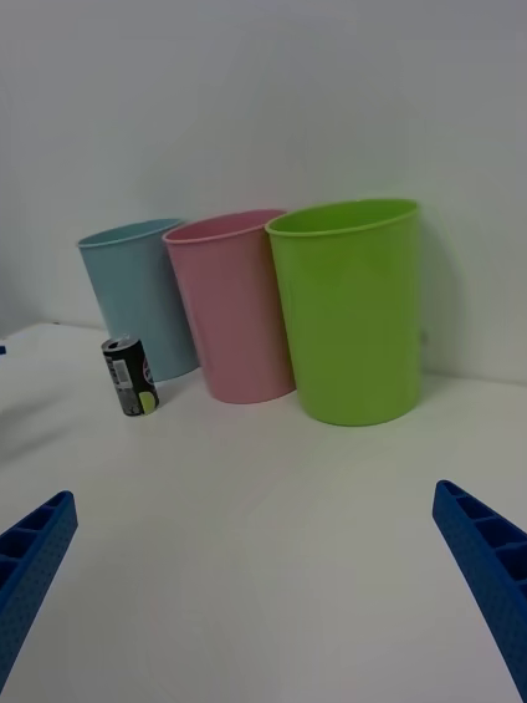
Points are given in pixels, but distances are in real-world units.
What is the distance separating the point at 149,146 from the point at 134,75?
9.1 cm

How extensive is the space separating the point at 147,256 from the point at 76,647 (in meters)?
0.458

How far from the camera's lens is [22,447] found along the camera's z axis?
0.618 metres

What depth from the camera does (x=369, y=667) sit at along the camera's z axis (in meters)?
0.292

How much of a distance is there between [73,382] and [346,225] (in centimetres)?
49.2

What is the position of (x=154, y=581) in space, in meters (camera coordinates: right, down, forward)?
(-0.087, 0.183, 0.381)

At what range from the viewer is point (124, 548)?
0.419 metres

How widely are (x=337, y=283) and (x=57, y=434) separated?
0.416 m

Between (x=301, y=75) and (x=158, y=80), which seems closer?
(x=301, y=75)

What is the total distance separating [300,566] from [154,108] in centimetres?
61.1

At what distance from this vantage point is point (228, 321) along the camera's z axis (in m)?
0.568

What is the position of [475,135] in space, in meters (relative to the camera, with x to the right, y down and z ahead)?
(0.198, -0.202, 0.462)

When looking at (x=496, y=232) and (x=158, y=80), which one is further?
(x=158, y=80)

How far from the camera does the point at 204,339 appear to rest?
599mm

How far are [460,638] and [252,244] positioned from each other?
39.6 centimetres

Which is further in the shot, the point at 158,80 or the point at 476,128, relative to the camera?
the point at 158,80

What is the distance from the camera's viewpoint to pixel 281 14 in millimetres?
517

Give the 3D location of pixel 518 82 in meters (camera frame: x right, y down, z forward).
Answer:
(0.220, -0.232, 0.426)

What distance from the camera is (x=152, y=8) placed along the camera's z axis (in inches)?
23.74

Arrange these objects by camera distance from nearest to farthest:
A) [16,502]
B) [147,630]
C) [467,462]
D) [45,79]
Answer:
[147,630] < [467,462] < [16,502] < [45,79]

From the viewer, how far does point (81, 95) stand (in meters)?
0.743

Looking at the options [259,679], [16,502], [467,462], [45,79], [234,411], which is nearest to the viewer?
[259,679]

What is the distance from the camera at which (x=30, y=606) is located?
11.0 cm
